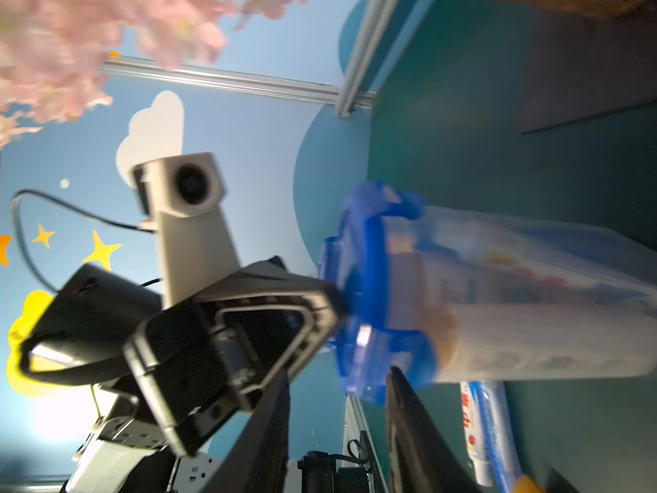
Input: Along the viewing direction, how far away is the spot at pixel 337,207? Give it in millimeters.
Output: 773 millimeters.
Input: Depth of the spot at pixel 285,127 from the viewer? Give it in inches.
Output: 29.2 inches.
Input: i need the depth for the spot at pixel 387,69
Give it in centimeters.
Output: 56.7 centimeters.
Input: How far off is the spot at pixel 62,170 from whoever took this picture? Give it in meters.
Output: 0.687 meters.
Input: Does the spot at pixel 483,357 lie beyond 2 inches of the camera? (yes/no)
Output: Yes.
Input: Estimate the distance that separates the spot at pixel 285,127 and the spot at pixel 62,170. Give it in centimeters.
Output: 56.2 centimeters.
